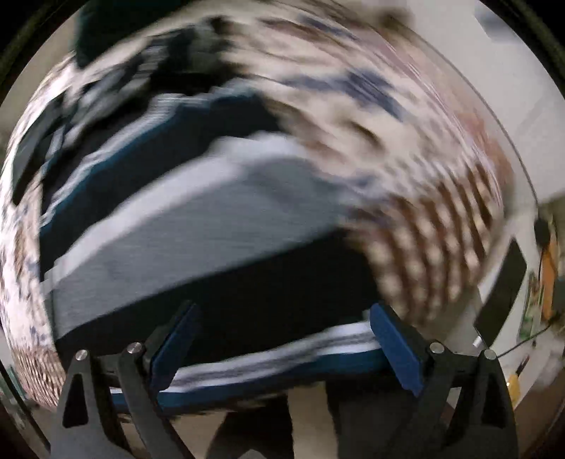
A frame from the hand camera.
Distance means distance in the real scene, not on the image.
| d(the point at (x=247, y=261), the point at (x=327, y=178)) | 3.8 inches |
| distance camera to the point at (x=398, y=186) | 6.8 inches |
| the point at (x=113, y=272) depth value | 6.5 inches |
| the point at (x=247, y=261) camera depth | 6.6 inches |
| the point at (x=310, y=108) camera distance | 7.4 inches |
